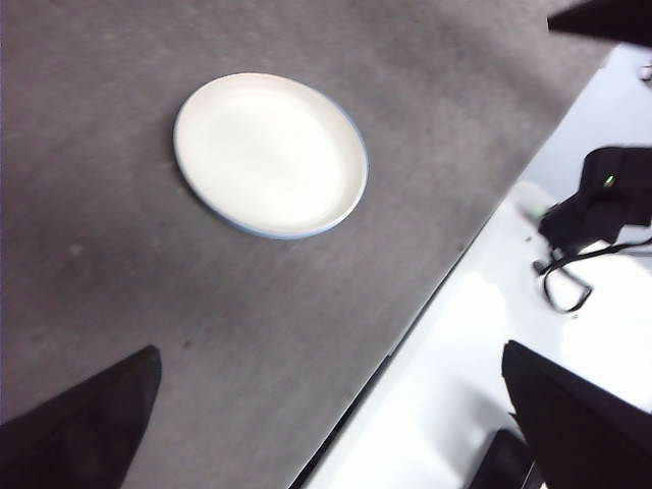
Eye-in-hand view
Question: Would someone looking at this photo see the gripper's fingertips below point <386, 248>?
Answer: Yes.

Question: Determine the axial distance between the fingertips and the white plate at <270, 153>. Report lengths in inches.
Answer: Along the tool axis, the white plate at <270, 153> sits beyond the tool tip by 16.2 in.

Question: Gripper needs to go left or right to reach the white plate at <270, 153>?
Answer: To center on the white plate at <270, 153>, the arm must translate left.

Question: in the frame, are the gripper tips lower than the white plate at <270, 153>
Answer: Yes.

